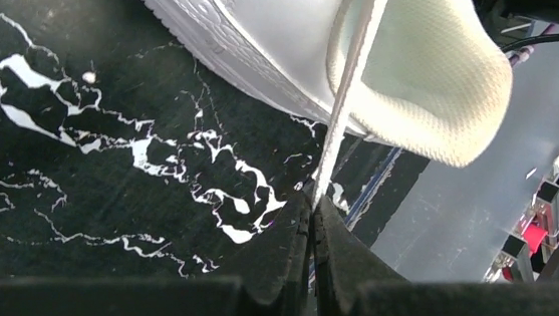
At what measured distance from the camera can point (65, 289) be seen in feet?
0.115

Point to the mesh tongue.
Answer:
[433,70]

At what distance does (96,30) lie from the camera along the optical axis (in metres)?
0.163

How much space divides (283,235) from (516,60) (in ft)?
1.283

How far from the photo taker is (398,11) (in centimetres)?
14.1

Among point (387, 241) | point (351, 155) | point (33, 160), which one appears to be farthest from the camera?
point (387, 241)

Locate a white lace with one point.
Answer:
(355, 49)

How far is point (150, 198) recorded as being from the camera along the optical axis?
208 mm

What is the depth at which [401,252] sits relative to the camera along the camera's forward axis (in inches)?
16.41

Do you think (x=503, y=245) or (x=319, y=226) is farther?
(x=503, y=245)

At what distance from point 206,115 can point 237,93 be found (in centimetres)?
1.9

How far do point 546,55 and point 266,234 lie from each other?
484 millimetres

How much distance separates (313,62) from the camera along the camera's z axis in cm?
11.9

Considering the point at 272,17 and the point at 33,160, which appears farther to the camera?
the point at 33,160

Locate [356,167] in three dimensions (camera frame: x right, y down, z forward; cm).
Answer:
(5.6, 0.6, 30.8)

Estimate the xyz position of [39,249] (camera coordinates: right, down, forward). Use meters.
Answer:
(-0.097, 0.037, 0.185)

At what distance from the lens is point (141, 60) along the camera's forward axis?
0.178 meters

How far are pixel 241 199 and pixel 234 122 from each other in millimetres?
48

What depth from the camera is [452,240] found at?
19.57 inches
